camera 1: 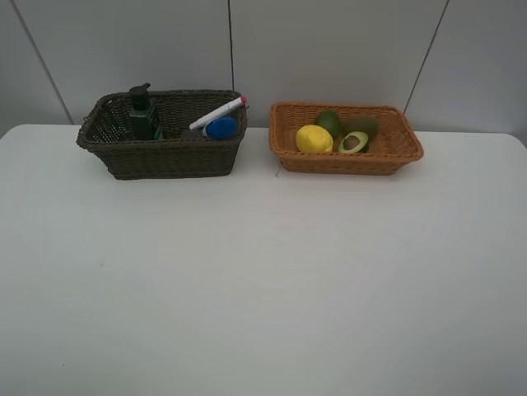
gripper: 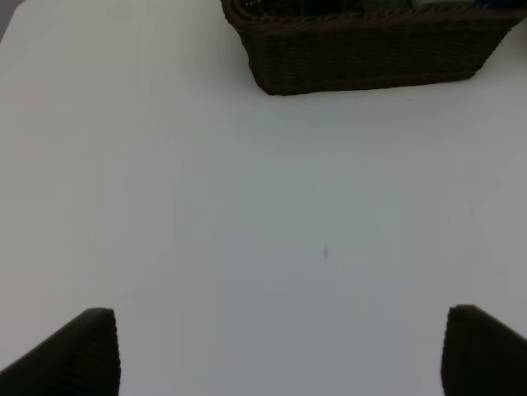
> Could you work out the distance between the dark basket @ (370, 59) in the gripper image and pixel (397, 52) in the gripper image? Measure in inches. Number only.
1.0
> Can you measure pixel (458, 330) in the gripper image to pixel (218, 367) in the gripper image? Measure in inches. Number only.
11.2
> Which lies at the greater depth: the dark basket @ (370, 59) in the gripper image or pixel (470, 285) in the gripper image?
dark basket @ (370, 59) in the gripper image
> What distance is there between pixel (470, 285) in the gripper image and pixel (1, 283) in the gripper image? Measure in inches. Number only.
14.9
